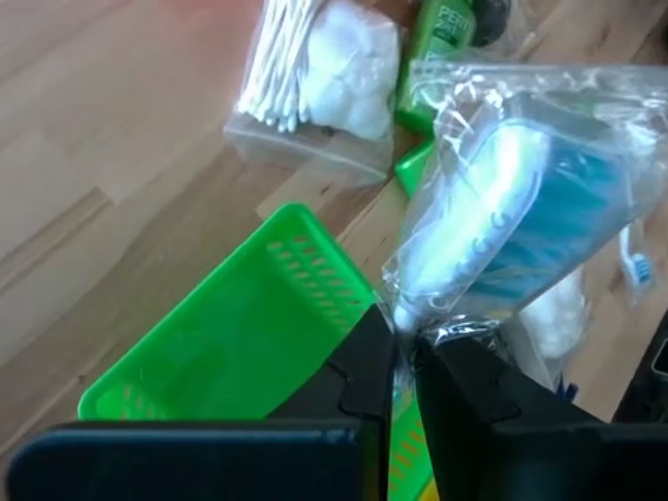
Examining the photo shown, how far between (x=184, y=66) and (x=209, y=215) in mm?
73

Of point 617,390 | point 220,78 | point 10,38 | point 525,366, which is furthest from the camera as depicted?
point 617,390

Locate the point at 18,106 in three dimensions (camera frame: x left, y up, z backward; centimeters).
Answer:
(13.0, 6.0, -19.3)

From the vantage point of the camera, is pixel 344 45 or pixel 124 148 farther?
pixel 344 45

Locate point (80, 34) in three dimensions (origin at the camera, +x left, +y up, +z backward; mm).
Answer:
(111, 95, -203)

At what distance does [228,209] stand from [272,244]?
0.041 meters

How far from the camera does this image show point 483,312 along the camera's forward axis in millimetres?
82

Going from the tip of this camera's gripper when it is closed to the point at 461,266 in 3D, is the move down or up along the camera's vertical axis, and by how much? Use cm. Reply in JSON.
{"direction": "up", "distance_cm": 1.7}

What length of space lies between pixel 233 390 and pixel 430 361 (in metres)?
0.176

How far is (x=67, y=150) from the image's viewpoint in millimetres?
201

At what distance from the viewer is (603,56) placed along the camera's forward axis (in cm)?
38.7

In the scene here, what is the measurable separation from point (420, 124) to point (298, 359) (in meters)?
0.157

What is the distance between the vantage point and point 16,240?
19.2cm

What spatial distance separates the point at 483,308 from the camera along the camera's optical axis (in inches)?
3.20

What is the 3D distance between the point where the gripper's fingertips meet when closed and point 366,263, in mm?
164

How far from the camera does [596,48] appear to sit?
38.1cm

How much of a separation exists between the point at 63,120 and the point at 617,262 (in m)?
0.431

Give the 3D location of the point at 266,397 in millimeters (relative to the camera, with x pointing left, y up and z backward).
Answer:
(36, -78, -241)

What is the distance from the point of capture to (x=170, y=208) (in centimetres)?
22.1

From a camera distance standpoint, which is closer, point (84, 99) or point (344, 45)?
point (84, 99)

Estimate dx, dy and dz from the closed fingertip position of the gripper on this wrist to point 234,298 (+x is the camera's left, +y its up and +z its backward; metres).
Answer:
(0.066, -0.004, -0.124)

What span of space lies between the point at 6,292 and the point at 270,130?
0.137 m

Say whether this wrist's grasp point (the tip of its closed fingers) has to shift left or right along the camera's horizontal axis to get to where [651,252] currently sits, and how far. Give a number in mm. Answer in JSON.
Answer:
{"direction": "right", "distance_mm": 300}

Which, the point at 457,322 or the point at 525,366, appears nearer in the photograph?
the point at 457,322

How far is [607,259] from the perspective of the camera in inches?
15.41

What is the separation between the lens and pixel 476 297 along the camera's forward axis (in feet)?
0.265

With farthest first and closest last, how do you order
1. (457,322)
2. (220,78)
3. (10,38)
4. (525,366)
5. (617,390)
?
1. (617,390)
2. (525,366)
3. (220,78)
4. (10,38)
5. (457,322)
